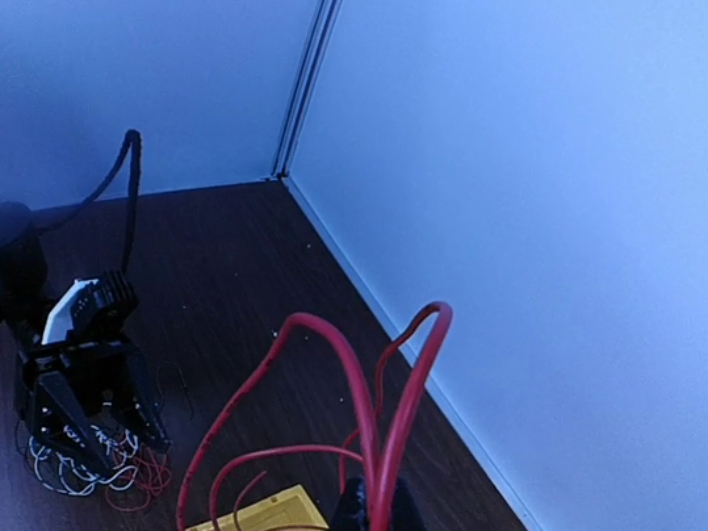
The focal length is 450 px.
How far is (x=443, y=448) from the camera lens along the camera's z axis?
1.956ft

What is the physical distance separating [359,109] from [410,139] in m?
0.140

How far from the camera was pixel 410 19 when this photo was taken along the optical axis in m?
0.601

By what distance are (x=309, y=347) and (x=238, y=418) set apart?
16.1 cm

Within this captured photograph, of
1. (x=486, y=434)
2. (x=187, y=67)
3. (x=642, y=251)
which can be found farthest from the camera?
(x=187, y=67)

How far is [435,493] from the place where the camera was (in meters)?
0.541

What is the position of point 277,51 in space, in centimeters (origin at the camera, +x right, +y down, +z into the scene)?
(-14.7, -40.4, 77.3)

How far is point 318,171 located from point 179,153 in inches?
11.17

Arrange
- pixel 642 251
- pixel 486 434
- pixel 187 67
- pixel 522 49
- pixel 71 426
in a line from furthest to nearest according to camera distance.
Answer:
pixel 187 67, pixel 486 434, pixel 522 49, pixel 642 251, pixel 71 426

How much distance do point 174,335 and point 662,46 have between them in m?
0.694

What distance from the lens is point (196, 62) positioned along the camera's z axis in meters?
0.702

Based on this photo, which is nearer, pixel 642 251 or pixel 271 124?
pixel 642 251

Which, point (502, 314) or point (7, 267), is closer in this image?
point (7, 267)

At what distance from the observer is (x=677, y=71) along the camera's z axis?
327 mm

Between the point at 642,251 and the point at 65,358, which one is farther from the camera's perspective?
the point at 642,251

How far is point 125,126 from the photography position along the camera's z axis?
2.342 feet

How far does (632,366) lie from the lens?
420mm

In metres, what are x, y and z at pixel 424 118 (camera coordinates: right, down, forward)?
(0.103, -0.213, 0.620)

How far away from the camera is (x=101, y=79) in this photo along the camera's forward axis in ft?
2.045

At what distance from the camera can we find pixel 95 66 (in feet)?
1.965

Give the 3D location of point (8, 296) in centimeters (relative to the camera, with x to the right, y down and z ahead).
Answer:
(-27.0, 2.5, 27.5)

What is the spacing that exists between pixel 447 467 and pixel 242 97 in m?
0.740

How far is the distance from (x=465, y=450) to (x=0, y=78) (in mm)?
925
